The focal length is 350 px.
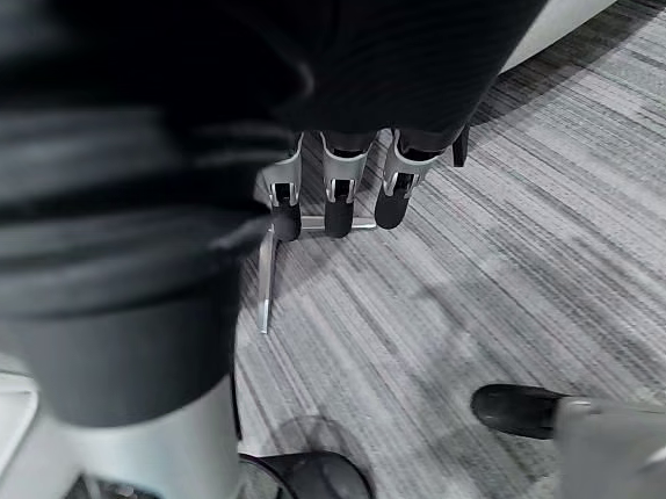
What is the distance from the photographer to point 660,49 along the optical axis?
603mm

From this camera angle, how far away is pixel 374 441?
574mm

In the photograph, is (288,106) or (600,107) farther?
(600,107)

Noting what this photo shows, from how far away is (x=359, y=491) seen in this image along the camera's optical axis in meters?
0.553

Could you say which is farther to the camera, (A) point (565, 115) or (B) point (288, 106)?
(A) point (565, 115)

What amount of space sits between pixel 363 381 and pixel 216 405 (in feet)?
1.967

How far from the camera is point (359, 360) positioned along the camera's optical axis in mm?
627

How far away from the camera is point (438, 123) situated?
6.7cm

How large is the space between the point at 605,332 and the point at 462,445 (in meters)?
0.260

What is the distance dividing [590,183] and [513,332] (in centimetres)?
27.0

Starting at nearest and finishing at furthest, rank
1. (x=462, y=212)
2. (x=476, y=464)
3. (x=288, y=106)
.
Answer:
(x=288, y=106), (x=476, y=464), (x=462, y=212)

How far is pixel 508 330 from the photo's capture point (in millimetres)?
552

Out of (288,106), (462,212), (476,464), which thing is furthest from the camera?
(462,212)

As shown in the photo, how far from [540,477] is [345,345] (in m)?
0.337

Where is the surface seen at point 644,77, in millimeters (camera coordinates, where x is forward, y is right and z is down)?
(600, 521, -288)

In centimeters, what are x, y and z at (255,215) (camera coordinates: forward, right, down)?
(5.1, -1.1, -0.5)

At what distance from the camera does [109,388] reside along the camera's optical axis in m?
0.043

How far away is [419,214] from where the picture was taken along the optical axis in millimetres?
673

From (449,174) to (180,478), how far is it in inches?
27.33

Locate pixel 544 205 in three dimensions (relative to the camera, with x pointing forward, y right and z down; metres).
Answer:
(0.590, 0.347, -0.071)

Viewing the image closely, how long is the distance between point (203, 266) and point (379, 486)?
63.4cm

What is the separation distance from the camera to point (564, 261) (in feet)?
1.814

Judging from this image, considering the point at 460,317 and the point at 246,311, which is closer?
the point at 460,317
